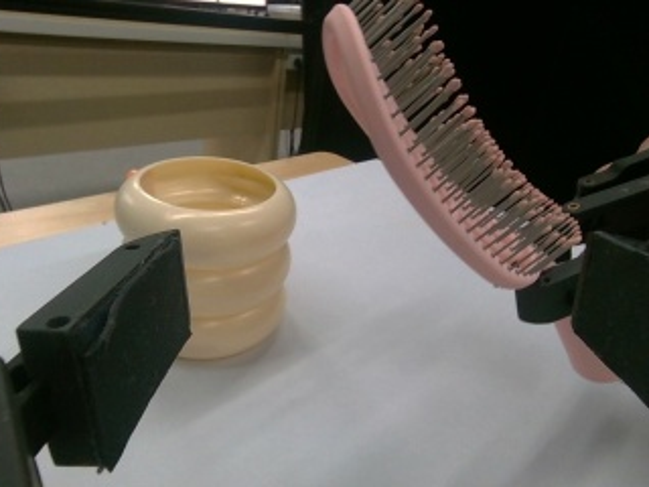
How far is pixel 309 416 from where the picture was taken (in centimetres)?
24.7

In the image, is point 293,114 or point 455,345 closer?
point 455,345

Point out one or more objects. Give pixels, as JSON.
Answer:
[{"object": "bristles", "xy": [457, 153]}]

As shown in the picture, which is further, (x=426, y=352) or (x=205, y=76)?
(x=205, y=76)

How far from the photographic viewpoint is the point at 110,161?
172.6 cm

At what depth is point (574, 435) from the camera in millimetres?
258

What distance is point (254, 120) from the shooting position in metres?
1.877

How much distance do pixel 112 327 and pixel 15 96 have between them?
60.66 inches

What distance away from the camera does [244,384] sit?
26.1cm

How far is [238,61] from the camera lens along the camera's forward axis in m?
1.698

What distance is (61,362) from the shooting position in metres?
0.063

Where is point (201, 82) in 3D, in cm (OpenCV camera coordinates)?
(-45.2, -59.7, 163.6)

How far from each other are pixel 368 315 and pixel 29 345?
11.12 inches

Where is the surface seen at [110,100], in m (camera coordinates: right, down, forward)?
(-0.700, -0.469, 1.452)

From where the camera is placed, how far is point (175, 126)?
1.645m

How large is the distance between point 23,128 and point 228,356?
4.601 ft

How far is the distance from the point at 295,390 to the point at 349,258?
0.162 metres

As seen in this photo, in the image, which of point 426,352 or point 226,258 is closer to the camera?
point 226,258
